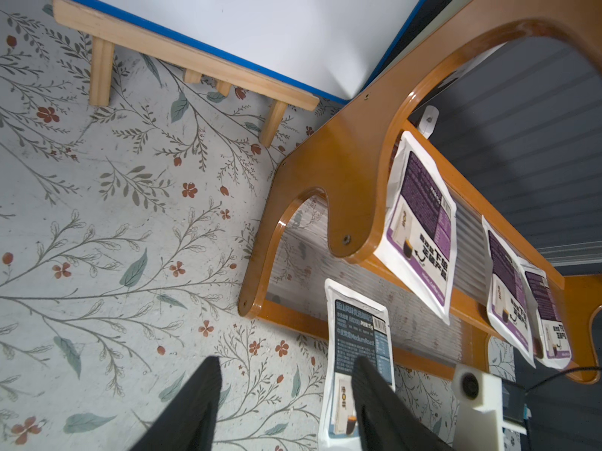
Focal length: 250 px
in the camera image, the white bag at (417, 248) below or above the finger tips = above
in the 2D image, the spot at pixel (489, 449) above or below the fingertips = below
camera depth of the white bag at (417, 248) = 18.6 centimeters
